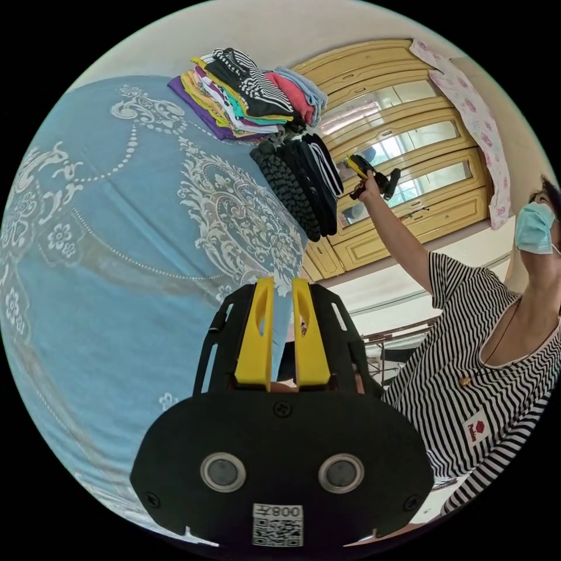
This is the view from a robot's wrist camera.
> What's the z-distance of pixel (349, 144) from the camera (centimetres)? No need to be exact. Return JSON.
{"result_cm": 107}
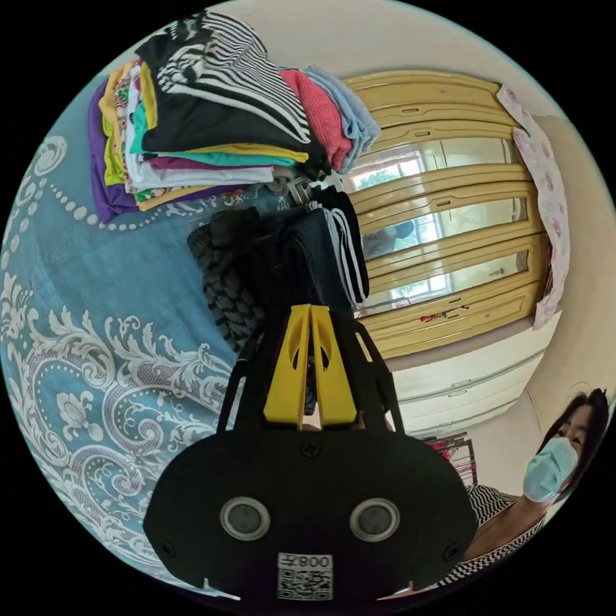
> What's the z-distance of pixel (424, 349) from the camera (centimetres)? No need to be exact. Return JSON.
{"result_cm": 158}
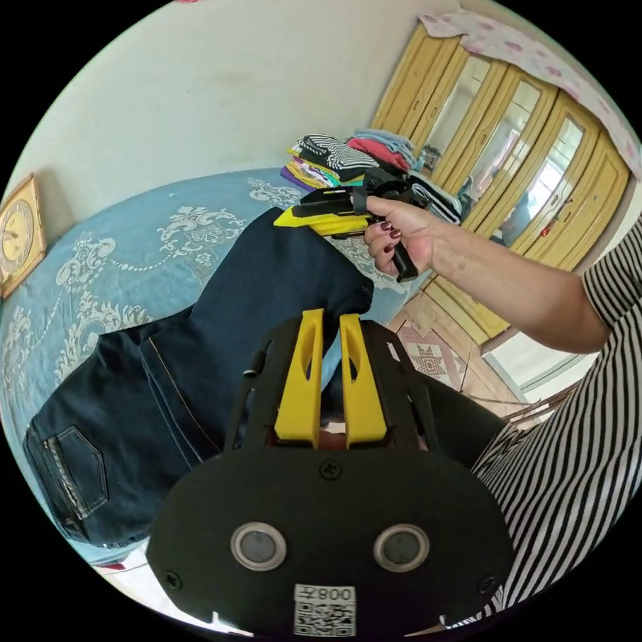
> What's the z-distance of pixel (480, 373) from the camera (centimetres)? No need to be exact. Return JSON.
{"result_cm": 162}
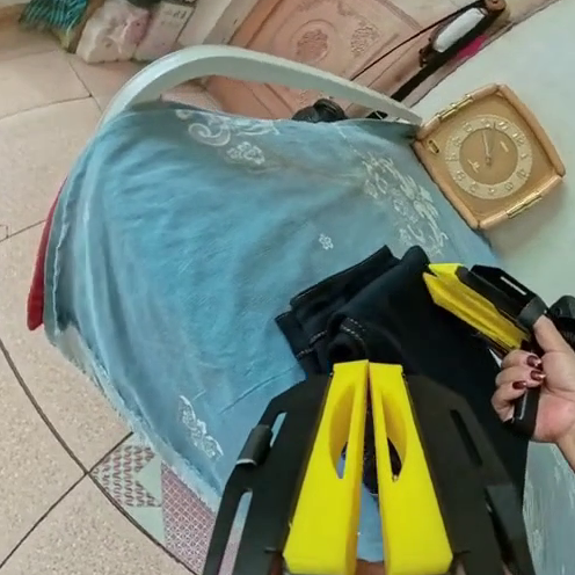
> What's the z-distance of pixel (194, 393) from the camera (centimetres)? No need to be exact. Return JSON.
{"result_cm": 40}
